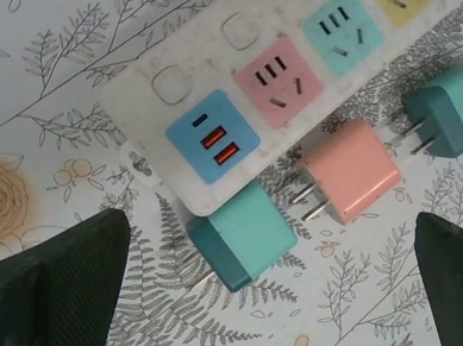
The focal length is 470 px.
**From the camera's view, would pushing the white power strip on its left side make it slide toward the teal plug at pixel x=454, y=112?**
yes

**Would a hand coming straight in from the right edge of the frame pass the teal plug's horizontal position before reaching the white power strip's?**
yes

